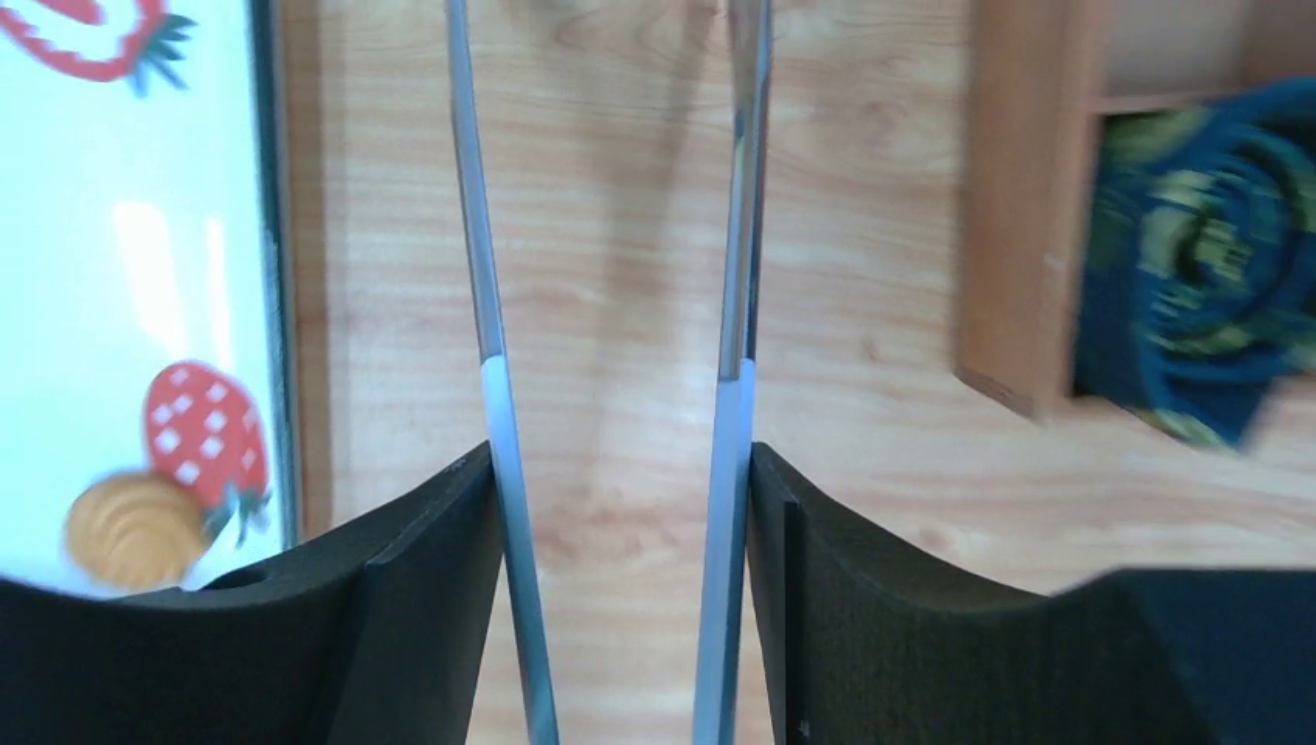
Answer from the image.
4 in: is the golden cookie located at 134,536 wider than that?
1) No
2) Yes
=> 1) No
